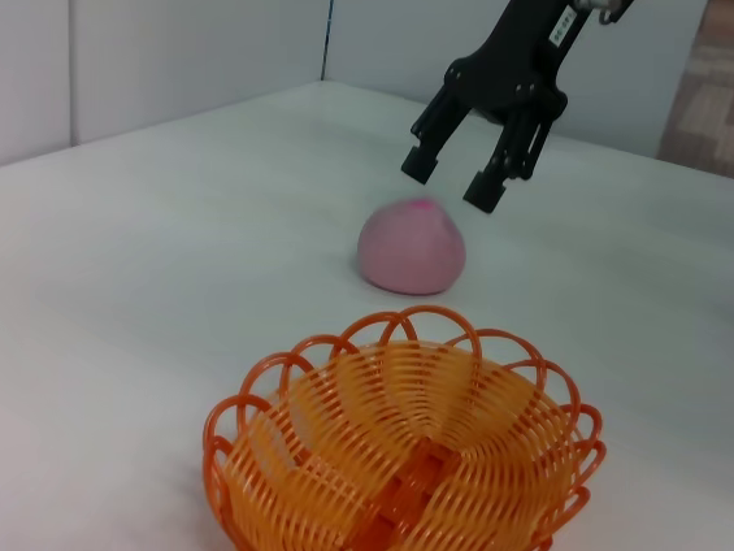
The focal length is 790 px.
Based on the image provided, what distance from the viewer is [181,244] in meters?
0.463

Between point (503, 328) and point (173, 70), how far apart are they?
367 millimetres

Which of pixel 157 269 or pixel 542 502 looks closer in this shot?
pixel 542 502

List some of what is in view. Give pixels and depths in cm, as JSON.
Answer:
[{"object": "peach", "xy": [412, 247], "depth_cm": 42.8}, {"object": "basket", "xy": [335, 456], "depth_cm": 29.3}]

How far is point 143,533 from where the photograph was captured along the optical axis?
0.265m

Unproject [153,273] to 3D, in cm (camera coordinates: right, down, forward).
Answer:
(-11.5, -0.1, 42.6)

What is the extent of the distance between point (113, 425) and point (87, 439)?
0.012 meters

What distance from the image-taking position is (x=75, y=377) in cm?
33.6

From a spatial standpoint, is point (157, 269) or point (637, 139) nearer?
point (157, 269)

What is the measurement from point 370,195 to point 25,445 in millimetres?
335

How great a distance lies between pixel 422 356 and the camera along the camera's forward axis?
32.2cm

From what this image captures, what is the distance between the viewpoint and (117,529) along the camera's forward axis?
0.871 ft

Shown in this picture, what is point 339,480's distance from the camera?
0.287 meters

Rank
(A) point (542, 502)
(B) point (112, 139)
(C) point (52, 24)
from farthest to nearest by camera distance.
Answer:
(B) point (112, 139)
(C) point (52, 24)
(A) point (542, 502)

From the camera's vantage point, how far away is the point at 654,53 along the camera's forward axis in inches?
29.29

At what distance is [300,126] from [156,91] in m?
0.134

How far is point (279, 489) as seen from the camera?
270mm

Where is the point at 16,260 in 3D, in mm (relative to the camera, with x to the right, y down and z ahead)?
(-185, -8, 419)
